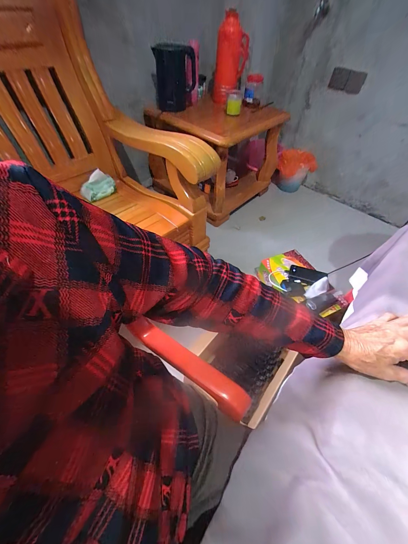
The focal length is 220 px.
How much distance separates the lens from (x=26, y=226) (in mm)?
152

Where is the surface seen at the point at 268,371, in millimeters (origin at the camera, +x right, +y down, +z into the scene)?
(239, 369, 835)

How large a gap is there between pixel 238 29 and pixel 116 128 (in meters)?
0.998

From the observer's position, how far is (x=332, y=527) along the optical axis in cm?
24.8

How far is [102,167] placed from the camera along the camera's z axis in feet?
3.381

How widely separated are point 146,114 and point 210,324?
4.208ft

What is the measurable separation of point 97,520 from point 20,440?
0.455 ft

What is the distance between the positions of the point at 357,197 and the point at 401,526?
74.18 inches

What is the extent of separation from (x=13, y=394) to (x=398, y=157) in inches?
78.77

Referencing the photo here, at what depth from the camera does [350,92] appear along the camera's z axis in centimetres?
139.1

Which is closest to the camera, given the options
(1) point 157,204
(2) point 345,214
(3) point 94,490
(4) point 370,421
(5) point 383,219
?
(3) point 94,490

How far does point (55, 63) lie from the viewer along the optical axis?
791mm

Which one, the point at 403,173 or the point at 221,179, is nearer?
the point at 221,179

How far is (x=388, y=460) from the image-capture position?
0.287 metres

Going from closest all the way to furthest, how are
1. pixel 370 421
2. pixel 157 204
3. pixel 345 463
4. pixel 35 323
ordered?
pixel 35 323, pixel 345 463, pixel 370 421, pixel 157 204

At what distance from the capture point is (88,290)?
176mm

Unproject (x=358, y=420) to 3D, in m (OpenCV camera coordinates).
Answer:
(0.214, 0.205, 0.311)

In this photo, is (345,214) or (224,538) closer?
(224,538)

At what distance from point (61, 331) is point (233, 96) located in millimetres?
1507

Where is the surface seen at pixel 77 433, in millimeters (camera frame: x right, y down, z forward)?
(-94, 121, 168)

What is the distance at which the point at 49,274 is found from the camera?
0.525 feet

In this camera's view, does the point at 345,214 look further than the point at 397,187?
Yes

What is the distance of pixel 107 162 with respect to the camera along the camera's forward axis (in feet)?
3.332
